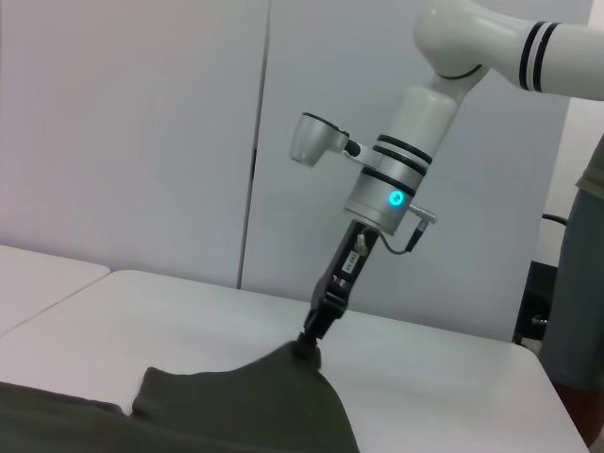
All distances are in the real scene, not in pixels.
d(pixel (274, 102), pixel (555, 119)): 36.1 cm
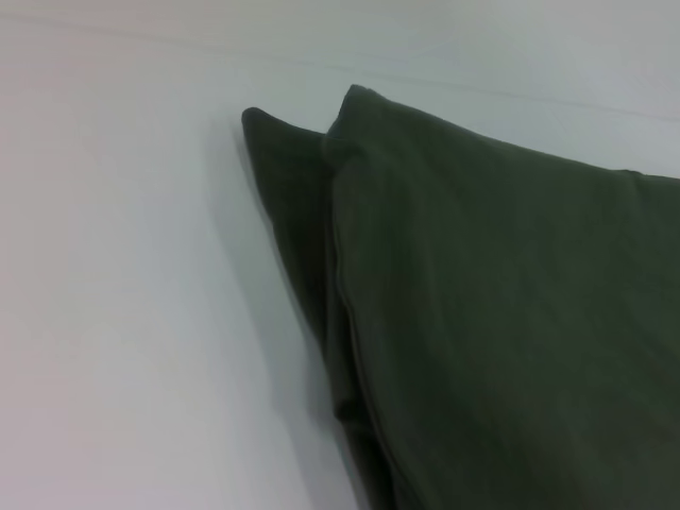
d(pixel (83, 275), pixel (56, 250)): 1.4 cm
